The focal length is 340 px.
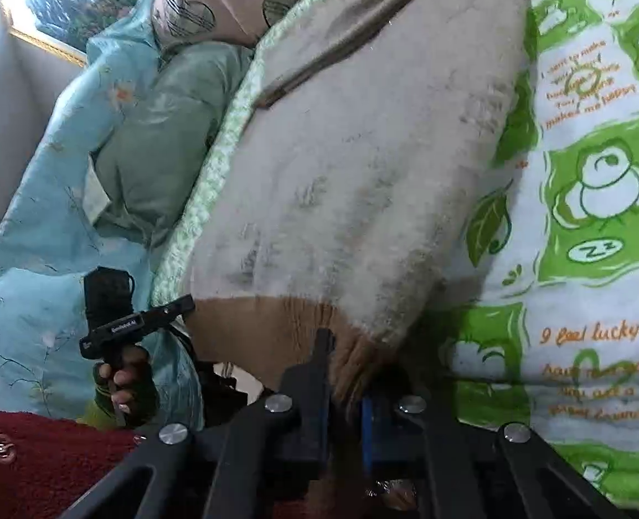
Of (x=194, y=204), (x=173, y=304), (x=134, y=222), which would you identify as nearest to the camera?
(x=173, y=304)

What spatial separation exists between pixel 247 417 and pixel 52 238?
85.0cm

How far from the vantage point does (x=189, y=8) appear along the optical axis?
659mm

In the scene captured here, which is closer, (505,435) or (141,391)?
(505,435)

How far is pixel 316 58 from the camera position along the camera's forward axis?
0.35 meters

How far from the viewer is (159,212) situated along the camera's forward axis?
71.6 cm

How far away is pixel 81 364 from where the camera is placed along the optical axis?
49.7 cm

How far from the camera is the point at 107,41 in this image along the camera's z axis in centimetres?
75.5

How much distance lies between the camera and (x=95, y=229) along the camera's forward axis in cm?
71.8

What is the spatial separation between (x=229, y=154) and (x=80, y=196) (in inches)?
17.75

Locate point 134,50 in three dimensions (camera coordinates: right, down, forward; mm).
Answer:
(-563, -611, 762)

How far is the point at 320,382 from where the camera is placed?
9.3 centimetres

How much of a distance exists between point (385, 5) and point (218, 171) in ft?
1.44

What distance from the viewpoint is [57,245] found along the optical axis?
2.122 ft

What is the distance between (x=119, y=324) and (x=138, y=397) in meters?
0.11

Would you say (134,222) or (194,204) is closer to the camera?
(194,204)

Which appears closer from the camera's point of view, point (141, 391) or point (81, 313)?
point (141, 391)

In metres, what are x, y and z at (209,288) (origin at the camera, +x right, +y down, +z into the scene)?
(-0.105, 0.028, 0.314)

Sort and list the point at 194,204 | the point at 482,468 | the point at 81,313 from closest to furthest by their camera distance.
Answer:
the point at 482,468
the point at 81,313
the point at 194,204

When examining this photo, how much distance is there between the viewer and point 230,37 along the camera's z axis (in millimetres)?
742

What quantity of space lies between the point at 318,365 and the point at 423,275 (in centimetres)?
4.2

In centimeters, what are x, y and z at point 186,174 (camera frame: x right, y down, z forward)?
(-30.9, -19.3, 73.1)

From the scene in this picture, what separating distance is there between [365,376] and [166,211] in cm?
73.4
